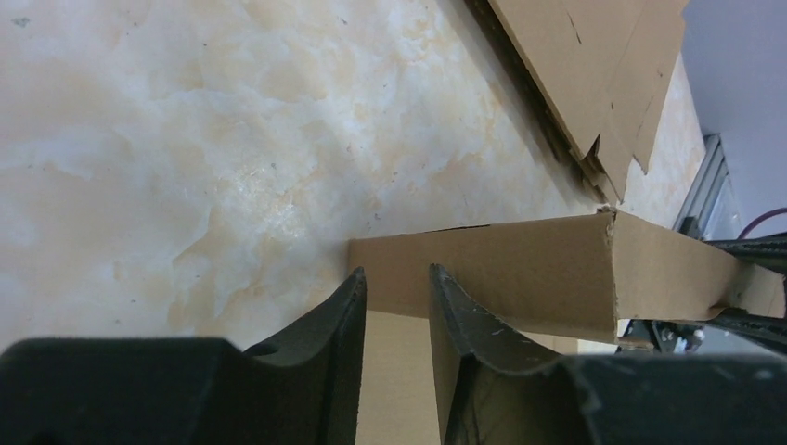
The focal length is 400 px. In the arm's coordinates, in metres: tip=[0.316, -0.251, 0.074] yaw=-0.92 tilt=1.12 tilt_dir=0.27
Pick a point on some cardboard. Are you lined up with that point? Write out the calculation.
Cardboard: pixel (572, 273)
Going straight down, the gripper lands at: (325, 274)
Gap right in the image ≈ 0.016 m
Gap up in the image ≈ 0.000 m
Image right, in the arm's axes = (cos(yaw), sin(yaw)) = (cos(-0.92), sin(-0.92)) = (0.606, -0.796)
Image up, in the arm's axes = (-sin(yaw), cos(yaw)) = (0.796, 0.606)
Move = gap right × image right + gap up × image up = 0.016 × (0.606, -0.796) + 0.000 × (0.796, 0.606) = (0.010, -0.013) m
New position = tip + move = (0.316, -0.251) + (0.010, -0.013) = (0.326, -0.264) m
Distance to move = √(0.010² + (-0.013)²) = 0.016 m
Lined up (within 0.02 m)? 0.016 < 0.02, so yes
